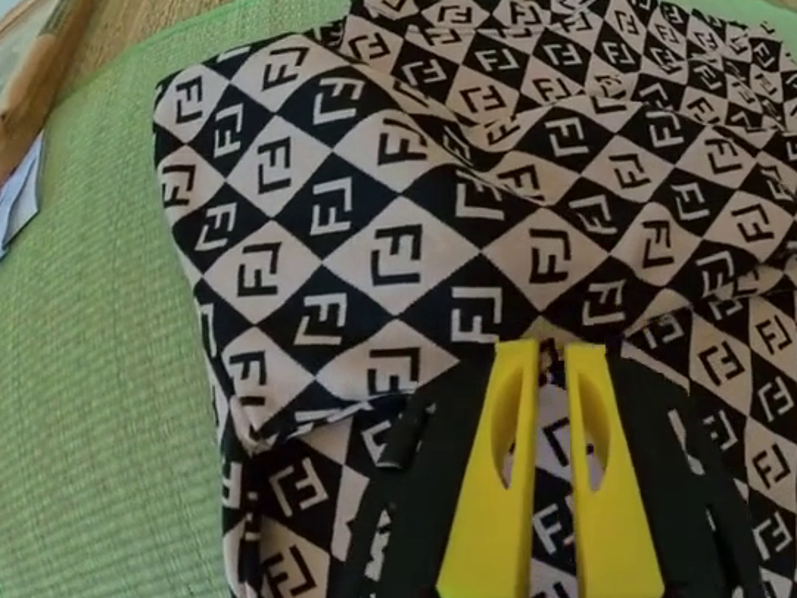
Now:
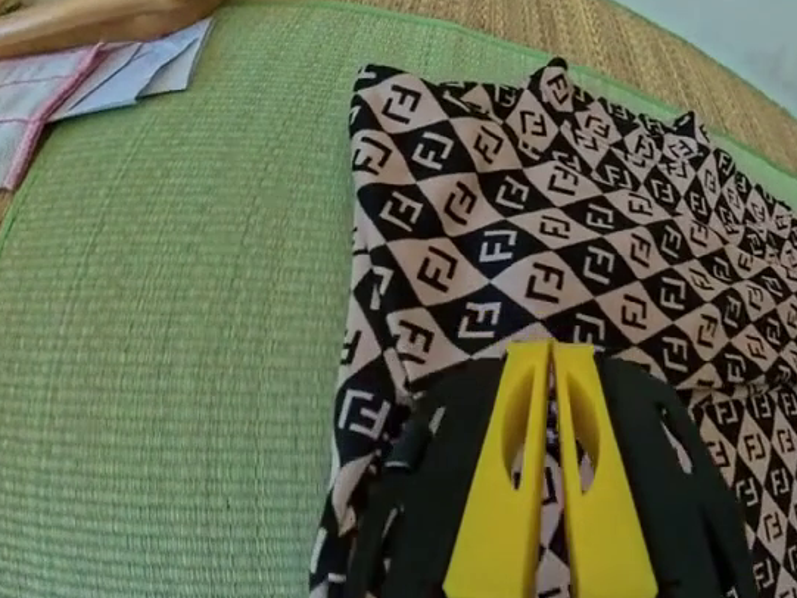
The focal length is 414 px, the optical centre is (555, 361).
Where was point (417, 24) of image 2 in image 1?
[228, 12]
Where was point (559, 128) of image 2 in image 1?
[403, 38]
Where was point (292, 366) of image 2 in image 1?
[188, 438]
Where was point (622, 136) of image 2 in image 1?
[490, 12]
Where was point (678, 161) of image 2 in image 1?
[575, 13]
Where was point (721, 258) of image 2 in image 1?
[667, 110]
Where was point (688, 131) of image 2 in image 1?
out of view
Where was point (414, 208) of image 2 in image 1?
[229, 212]
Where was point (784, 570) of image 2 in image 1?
out of view
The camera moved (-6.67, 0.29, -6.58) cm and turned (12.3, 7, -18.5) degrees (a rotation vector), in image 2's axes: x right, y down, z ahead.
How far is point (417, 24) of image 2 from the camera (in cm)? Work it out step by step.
Match in image 1: (228, 12)
Lens distortion: too large to triangulate
Depth ~ 30.1 cm
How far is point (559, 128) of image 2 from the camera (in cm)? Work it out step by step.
Match in image 1: (403, 38)
Lens distortion: too large to triangulate
Depth ~ 31.7 cm
